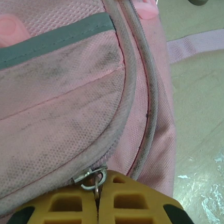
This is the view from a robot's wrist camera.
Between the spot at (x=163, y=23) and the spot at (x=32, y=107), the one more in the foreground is the spot at (x=32, y=107).
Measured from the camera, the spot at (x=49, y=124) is 8 cm away.
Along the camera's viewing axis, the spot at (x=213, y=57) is 23 cm out.
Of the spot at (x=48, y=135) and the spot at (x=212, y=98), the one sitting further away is the spot at (x=212, y=98).
